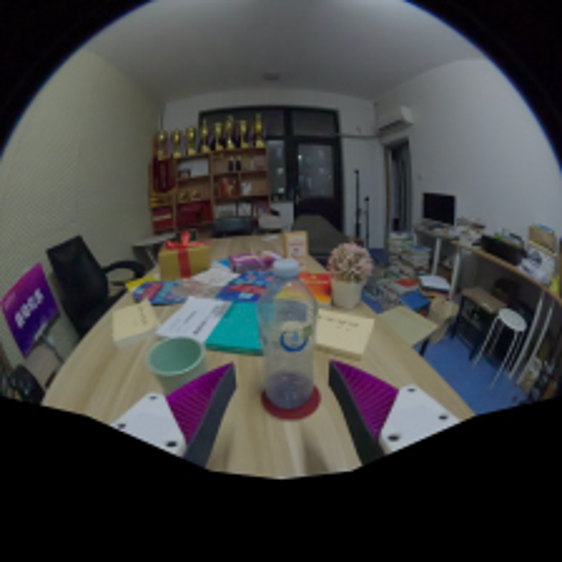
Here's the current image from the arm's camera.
> Determine whether the wooden table at (264, 432) is positioned farther from the camera than the teal book at (239, 327).
no
> Is it the yellow notepad at (344, 329) or the round red coaster at (292, 412) that's closer to the camera?
the round red coaster
> Give me the range from the camera to the green cup at (176, 360). No need to be exact.
approximately 284 mm
> Is point (445, 302) nearer to the point the photo was taken from than point (129, 229)?
yes
